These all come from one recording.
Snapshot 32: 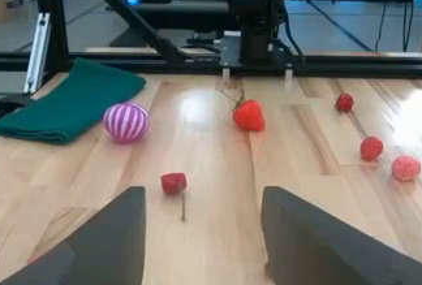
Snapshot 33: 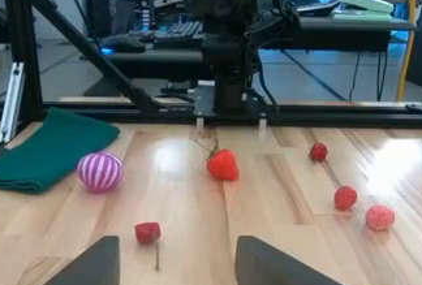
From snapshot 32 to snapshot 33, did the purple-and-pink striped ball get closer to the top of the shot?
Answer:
no
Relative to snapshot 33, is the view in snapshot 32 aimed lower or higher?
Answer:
lower
